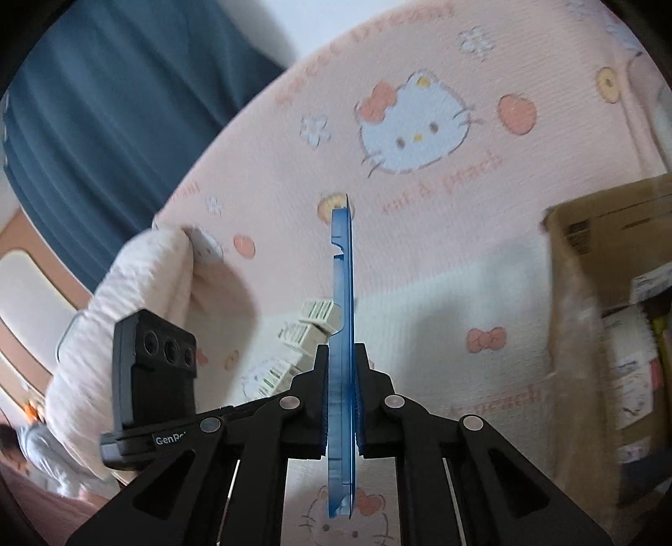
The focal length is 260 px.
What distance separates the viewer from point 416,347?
36.6cm

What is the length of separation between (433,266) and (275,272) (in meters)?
0.35

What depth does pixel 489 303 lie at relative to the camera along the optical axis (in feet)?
1.08

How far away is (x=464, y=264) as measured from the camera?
0.40 meters

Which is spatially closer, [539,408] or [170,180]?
[539,408]

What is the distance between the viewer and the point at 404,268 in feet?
1.48

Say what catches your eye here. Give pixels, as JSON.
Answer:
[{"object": "rolled quilt", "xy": [139, 286]}, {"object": "open cardboard box", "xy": [588, 273]}]

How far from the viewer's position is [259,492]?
0.04 metres

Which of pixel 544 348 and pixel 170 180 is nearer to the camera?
pixel 544 348

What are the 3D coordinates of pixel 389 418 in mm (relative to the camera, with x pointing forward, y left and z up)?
(77, -18, -46)

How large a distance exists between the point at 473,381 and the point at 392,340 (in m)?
0.15

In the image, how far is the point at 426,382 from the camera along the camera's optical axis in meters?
0.32

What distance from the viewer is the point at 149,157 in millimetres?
585

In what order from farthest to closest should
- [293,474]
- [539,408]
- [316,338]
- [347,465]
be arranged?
[316,338] → [293,474] → [539,408] → [347,465]

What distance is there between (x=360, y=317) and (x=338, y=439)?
1.260 feet

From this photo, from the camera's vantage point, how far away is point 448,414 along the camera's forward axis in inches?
10.56

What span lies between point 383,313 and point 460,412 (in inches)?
9.06

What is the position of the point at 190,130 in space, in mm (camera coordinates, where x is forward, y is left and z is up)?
(514, 377, 395)
